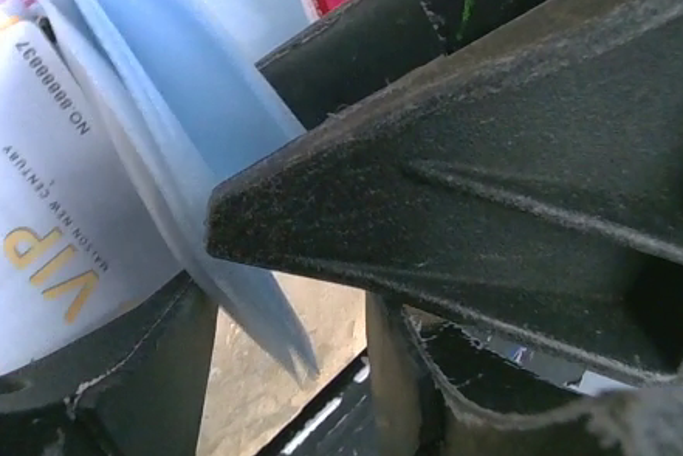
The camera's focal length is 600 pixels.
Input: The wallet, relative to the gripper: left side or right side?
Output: Left.
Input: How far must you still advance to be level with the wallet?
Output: ~0.6 inches.
